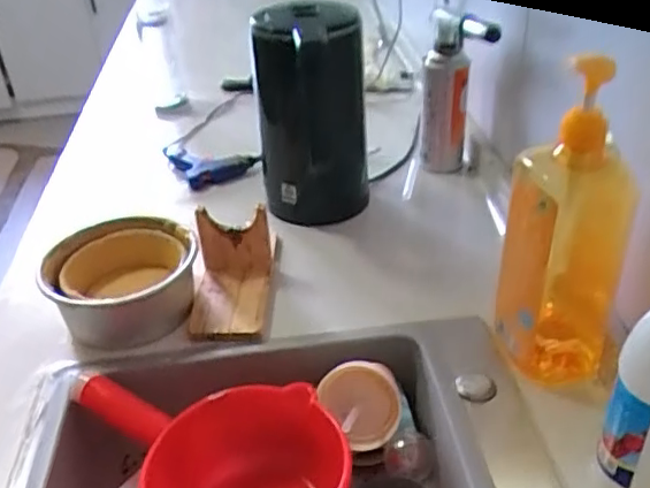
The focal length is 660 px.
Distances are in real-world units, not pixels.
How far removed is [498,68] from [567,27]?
13.4 cm

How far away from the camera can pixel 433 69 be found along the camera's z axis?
93.9 centimetres

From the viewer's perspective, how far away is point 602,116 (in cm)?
52.3

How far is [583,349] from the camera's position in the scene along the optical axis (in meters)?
0.62

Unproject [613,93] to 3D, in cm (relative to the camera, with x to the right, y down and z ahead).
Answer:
(22.5, -11.7, 51.6)

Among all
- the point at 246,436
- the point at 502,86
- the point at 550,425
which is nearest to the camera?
the point at 550,425

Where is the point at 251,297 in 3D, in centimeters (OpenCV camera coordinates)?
(-8.1, 5.9, 73.3)

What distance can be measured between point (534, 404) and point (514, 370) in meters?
0.04

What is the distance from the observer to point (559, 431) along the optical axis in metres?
0.57

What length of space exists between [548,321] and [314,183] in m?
0.37

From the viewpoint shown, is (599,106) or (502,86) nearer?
(599,106)

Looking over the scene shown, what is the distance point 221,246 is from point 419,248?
24.1cm

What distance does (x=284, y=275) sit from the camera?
0.78 m

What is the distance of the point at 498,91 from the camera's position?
100.4 centimetres

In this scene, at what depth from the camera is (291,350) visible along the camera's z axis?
667mm

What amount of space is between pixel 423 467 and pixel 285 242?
1.122 ft

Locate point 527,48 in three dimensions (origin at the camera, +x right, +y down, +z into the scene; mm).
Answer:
(254, -245, 833)

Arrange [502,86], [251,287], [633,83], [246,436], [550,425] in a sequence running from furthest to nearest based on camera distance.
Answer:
[502,86] → [251,287] → [246,436] → [550,425] → [633,83]

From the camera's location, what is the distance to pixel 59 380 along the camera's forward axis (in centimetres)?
67.0

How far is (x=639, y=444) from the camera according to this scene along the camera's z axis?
18.32 inches

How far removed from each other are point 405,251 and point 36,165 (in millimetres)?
2335

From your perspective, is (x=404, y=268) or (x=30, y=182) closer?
(x=404, y=268)

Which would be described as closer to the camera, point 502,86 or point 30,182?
point 502,86
